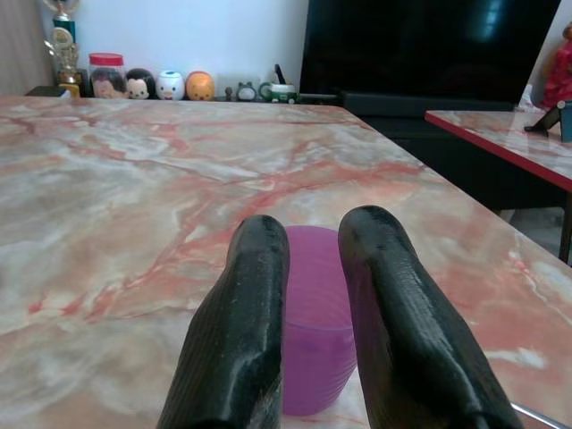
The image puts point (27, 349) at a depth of 21.9 cm.
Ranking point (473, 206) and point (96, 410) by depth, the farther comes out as point (473, 206).
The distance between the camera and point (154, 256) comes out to 30.6 cm.
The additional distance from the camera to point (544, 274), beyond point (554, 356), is 8.3 cm.
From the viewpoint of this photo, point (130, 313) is 25.0 cm away.
